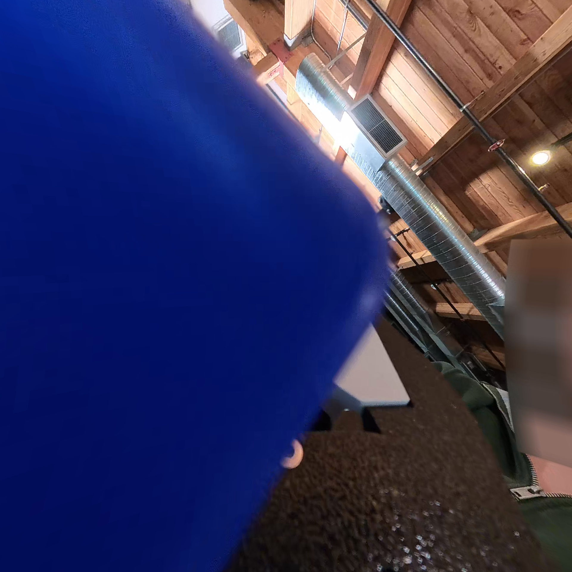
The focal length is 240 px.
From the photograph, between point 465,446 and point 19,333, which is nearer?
point 19,333

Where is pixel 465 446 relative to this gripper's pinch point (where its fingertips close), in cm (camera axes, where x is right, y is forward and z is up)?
(4.0, -9.8, -5.2)

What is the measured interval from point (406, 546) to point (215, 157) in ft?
0.235

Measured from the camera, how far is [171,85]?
40mm

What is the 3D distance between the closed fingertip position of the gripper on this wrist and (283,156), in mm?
109

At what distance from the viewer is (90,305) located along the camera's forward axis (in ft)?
0.115

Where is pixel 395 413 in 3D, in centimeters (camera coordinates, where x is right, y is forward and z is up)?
(2.8, 6.1, -3.2)

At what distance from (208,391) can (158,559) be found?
25mm

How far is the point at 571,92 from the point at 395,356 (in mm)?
3117

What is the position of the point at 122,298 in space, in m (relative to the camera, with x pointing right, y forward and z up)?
(-0.024, 0.035, -0.002)

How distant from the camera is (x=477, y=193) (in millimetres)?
2939

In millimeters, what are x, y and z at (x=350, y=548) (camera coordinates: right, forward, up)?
(10, 38, -42)

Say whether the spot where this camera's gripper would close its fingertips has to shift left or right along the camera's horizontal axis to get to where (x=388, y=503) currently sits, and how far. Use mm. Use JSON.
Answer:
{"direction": "right", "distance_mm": 18}

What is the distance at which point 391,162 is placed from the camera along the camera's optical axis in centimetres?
268.1

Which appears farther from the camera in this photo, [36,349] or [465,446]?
[465,446]

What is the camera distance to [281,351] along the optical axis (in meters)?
0.045

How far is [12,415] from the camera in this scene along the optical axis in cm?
3.3

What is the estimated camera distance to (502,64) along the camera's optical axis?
6.615 feet

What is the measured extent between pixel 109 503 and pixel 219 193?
51 mm

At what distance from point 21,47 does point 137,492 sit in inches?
2.71

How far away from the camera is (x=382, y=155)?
256.8 centimetres

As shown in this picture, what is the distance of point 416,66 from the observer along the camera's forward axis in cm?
255.8

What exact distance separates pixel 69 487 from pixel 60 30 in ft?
0.221

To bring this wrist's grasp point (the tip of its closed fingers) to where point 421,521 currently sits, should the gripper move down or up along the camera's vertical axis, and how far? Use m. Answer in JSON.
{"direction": "down", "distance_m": 0.055}
